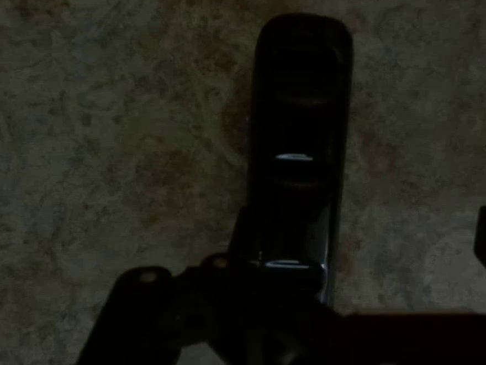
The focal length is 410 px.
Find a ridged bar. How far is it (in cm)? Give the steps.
Pixel: (300, 133)
Edges: (248, 152), (343, 161)
Size in the image = √((343 - 248)² + (161 - 152)²) = 95 px
True size ≈ 4.2 cm
Depth = focal length × true size / size in the image = 410 × 4.2 / 95 = 18.1 cm
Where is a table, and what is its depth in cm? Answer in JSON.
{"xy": [77, 161], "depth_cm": 20.0}
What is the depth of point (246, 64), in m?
0.197
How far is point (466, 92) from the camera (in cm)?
20.3
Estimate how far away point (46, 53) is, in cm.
19.4
